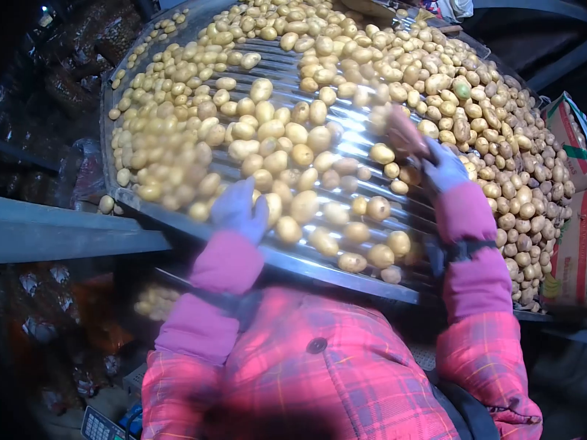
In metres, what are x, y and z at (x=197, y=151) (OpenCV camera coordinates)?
(-0.200, -0.139, 0.421)

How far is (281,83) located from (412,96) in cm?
32.1

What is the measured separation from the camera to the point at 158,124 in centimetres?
41.3

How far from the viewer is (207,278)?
0.293 m

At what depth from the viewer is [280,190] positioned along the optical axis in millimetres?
411

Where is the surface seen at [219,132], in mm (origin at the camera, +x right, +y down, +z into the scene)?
(-152, -175, 417)

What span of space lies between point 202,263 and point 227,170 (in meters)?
0.217

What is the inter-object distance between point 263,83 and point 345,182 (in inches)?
11.22

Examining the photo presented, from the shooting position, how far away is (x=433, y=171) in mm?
320

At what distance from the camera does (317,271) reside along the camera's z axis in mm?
383

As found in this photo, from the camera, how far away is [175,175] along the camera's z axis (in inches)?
16.22

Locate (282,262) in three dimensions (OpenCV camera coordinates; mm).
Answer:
(-20, 74, 394)

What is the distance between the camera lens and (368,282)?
371mm

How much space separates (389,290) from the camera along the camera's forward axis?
36.7 centimetres

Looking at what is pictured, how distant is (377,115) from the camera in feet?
1.326
